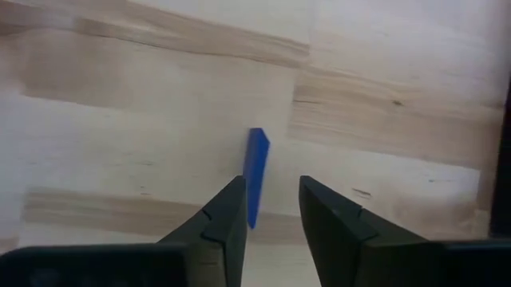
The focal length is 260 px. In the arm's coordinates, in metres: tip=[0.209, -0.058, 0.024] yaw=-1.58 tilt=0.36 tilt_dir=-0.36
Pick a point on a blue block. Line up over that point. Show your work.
Blue block: at (258, 147)
Spot straight below the gripper: (264, 174)
Offset right in the image ≈ -0.005 m
Offset up in the image ≈ 0.017 m
Image right, in the arm's axes = (cos(yaw), sin(yaw)) = (cos(-1.58), sin(-1.58)) = (-0.009, -1.000)
Image up, in the arm's axes = (-sin(yaw), cos(yaw)) = (1.000, -0.009)
Move = offset right × image right + offset up × image up = -0.005 × (-0.009, -1.000) + 0.017 × (1.000, -0.009) = (0.017, 0.005) m
Goal = tip + move = (0.209, -0.058) + (0.017, 0.005) = (0.226, -0.053) m
Distance to move = √(0.017² + 0.005²) = 0.018 m
Lined up before the move (within 0.02 m)? 0.018 < 0.02, so yes
